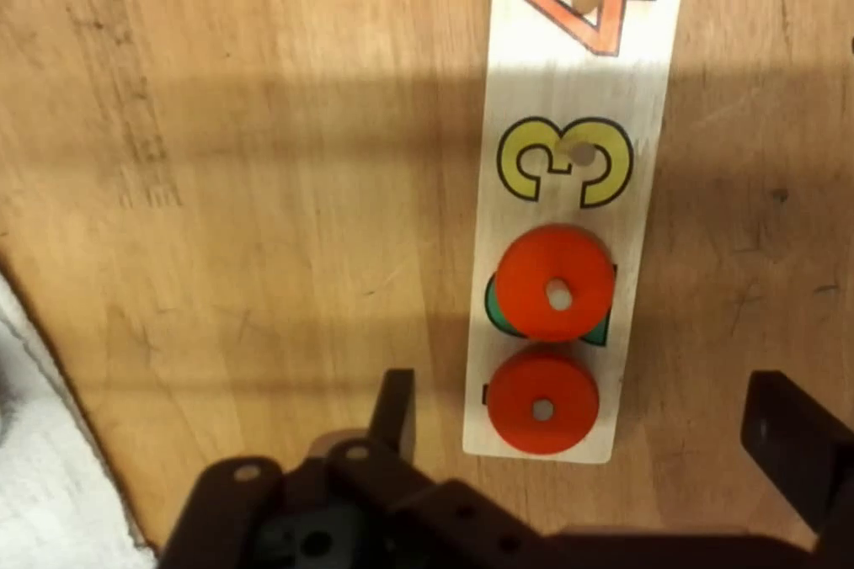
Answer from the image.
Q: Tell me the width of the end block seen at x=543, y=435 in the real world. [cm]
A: About 3.7 cm.
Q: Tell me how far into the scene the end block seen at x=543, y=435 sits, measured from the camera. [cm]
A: That's 20.6 cm.
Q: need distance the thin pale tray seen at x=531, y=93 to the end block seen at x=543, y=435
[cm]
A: That's roughly 11.1 cm.
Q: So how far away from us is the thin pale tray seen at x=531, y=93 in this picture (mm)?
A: It's about 194 mm away.
